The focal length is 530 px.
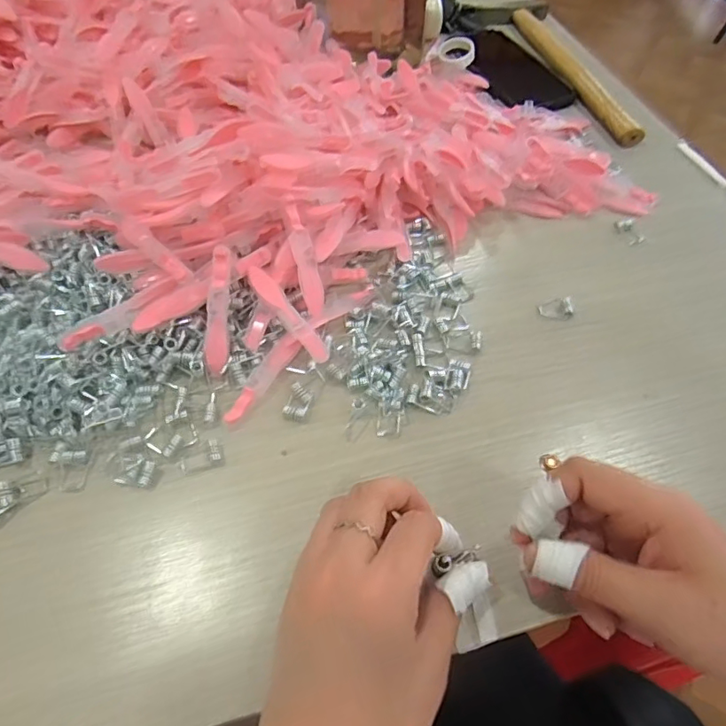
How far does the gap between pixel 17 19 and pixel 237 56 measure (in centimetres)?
20.1

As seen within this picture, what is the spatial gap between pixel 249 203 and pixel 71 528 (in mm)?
219

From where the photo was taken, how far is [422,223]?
0.41 m

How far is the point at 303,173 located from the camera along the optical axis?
1.180 feet

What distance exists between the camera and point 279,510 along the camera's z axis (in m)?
0.29

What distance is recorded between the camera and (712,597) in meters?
0.21

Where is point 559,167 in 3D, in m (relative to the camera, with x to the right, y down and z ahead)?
(0.159, -0.158, 0.428)

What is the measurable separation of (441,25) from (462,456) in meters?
0.51

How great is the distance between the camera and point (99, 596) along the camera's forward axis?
0.860 ft

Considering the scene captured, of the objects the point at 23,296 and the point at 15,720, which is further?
the point at 23,296

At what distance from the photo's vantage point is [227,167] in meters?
0.36

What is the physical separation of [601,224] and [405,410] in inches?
9.20

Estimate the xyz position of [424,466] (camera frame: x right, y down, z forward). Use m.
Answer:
(0.035, 0.060, 0.305)

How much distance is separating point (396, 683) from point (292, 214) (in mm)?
267

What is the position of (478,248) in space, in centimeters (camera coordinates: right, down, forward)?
(8.8, -8.7, 40.4)

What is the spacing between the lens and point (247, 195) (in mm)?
349

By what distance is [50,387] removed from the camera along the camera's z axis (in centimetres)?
30.9

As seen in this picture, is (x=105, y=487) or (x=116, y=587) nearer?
(x=116, y=587)

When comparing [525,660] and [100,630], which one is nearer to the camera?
[100,630]

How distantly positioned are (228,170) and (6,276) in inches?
6.48

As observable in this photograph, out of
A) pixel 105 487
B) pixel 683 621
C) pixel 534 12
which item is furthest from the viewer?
pixel 534 12

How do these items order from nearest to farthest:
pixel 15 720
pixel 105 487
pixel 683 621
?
pixel 683 621, pixel 15 720, pixel 105 487

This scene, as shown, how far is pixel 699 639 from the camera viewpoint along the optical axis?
205 mm
